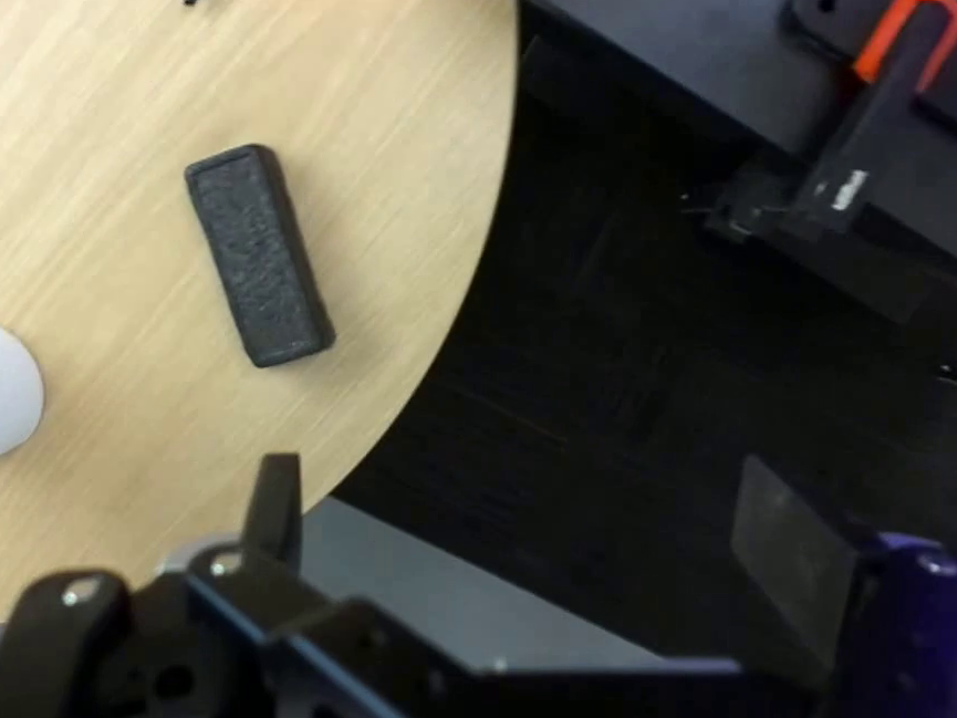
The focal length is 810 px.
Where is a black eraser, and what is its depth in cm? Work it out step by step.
Location: (237, 178)
Edges: (225, 152), (294, 359)
Size in pixels = sqrt((294 - 225)^2 + (359 - 152)^2) = 218 px
True size: about 12.2 cm
Depth = focal length * true size / size in pixels = 810 * 12.2 / 218 = 45.3 cm
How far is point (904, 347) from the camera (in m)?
1.229
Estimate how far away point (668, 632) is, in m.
1.373
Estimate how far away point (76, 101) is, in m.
0.484
